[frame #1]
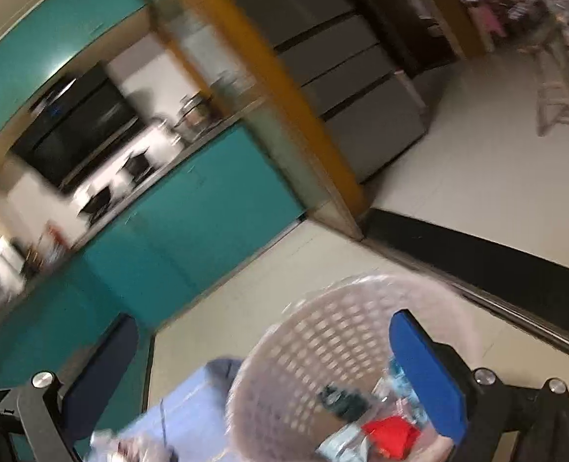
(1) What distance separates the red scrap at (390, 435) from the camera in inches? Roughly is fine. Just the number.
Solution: 12
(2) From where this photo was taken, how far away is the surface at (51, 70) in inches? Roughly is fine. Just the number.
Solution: 51
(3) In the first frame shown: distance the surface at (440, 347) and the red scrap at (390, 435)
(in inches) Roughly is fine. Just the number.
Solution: 12
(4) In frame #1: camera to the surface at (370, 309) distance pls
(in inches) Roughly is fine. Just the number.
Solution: 15
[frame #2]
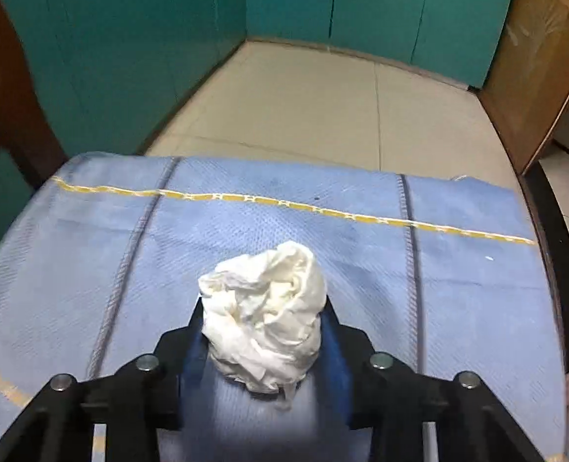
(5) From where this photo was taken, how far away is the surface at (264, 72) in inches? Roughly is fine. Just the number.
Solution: 46
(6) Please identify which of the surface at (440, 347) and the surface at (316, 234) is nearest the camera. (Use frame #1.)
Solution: surface at (440, 347)
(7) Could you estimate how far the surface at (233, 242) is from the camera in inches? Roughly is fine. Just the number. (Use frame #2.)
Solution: 7
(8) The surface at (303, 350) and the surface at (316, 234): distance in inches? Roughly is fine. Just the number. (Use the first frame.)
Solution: 52
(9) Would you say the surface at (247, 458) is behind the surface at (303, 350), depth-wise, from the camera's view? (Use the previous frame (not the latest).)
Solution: No.
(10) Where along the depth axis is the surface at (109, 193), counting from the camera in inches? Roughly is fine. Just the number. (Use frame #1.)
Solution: 69
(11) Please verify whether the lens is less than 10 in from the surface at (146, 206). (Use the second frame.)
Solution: Yes.
